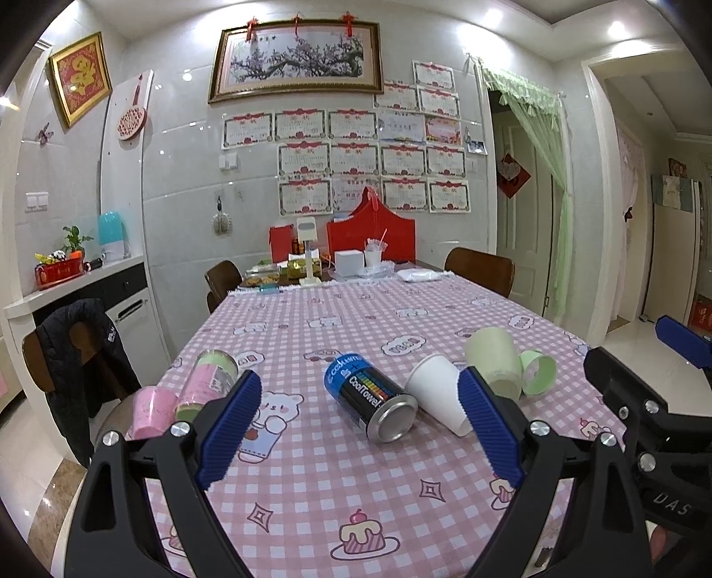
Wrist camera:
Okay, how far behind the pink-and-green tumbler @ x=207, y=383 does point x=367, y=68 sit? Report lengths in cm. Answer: Close to 86.8 cm.
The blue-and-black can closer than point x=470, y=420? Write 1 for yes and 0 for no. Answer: 0
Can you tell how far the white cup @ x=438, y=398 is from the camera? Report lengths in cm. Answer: It's roughly 27.9 cm from the lens.
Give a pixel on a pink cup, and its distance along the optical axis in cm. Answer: x=149, y=411, 22.0 cm
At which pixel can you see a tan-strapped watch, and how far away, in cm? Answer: I don't see a tan-strapped watch.
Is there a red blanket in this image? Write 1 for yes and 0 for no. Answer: 0
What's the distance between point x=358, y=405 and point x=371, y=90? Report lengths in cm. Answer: approx 154.7 cm
